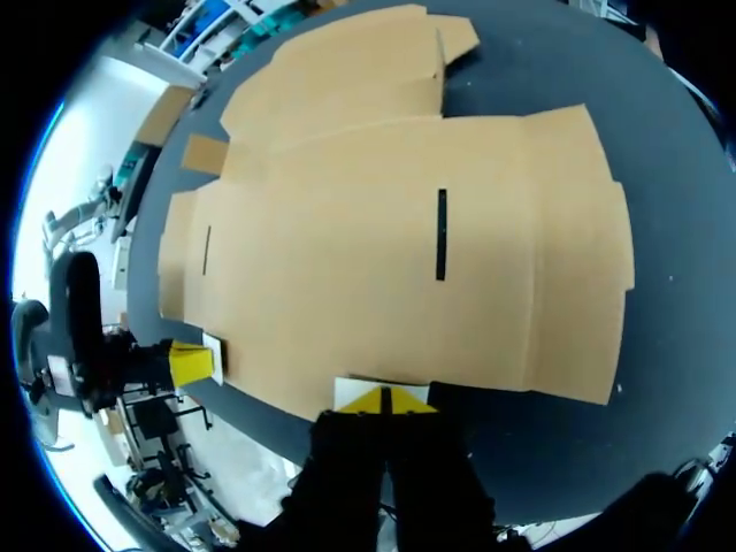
Estimate how far from the lens the spot at (x=389, y=343) is. A rough figure will do. Answer in a sentence.
=> In camera coordinates, the spot at (x=389, y=343) has a depth of 0.11 m.
What's the distance to the cardboard located at (x=380, y=230) from the camera position? A rough figure will do. Answer in a sentence.
=> The distance from the camera to the cardboard located at (x=380, y=230) is 0.11 m.
Estimate the distance from the camera to the spot at (x=577, y=219). A rough figure will do. Answer in a sentence.
=> From the viewpoint of this photo, the spot at (x=577, y=219) is 0.08 m away.
Less than 0.19 m from the camera: is that where the spot at (x=457, y=168) is? (yes/no)
=> yes
How far from the camera would you say the spot at (x=342, y=401) is? A rough figure will do. Answer in a sentence.
=> Relative to the camera, the spot at (x=342, y=401) sits at a depth of 0.11 m.
For this image, determine the depth of the spot at (x=516, y=171). A rough figure will do. Answer in a sentence.
=> The camera is separated from the spot at (x=516, y=171) by 0.09 m.
Which is farther out, the spot at (x=324, y=328) or the spot at (x=553, y=336)? Answer in a sentence.
=> Of the pair the spot at (x=324, y=328) and the spot at (x=553, y=336), the one farther out is the spot at (x=324, y=328).
What's the straight distance from the spot at (x=516, y=171) over to the cardboard located at (x=380, y=230)? A rough figure will do. Answer in a sentence.
=> Measured point to point, the spot at (x=516, y=171) and the cardboard located at (x=380, y=230) are 0.07 m apart.
